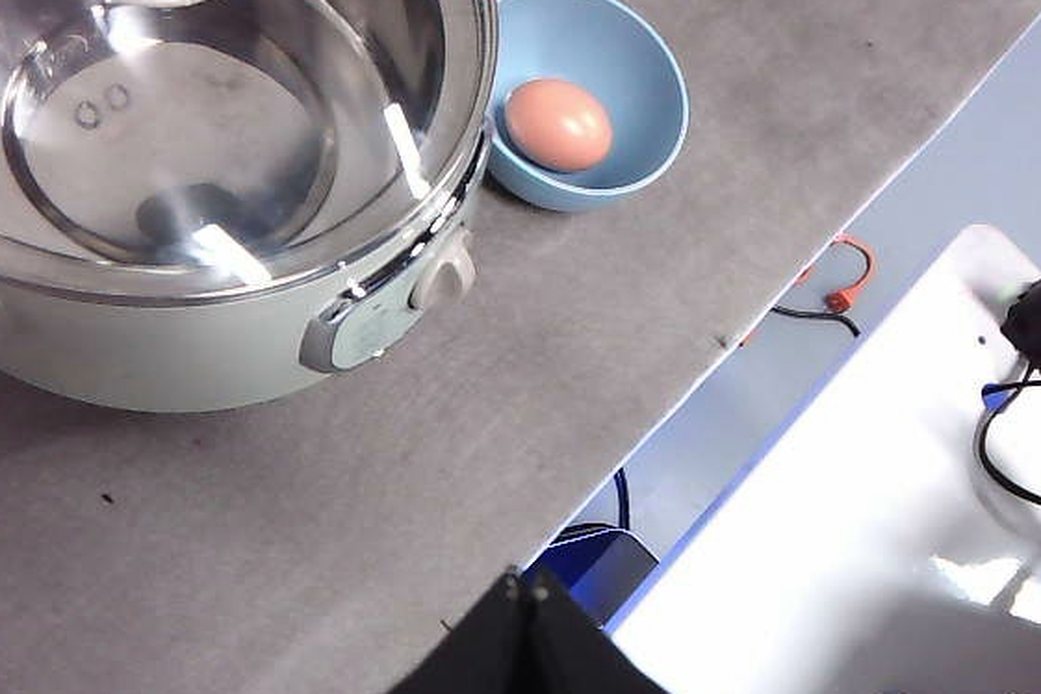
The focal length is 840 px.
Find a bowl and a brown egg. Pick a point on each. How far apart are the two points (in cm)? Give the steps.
Bowl: pixel (563, 32), depth ≈ 44.9 cm
Brown egg: pixel (559, 127), depth ≈ 43.2 cm
Offset across the image ≈ 5.6 cm
Depth offset = 44.9 - 43.2 = 1.7 cm
Total distance = sqrt(offset across the image^2 + depth offset^2) = sqrt(5.6^2 + 1.7^2) = 5.9 cm
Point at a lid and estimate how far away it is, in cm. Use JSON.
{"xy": [229, 143], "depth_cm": 37.8}
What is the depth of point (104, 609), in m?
0.354
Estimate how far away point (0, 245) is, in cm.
25.5
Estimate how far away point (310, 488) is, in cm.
38.8
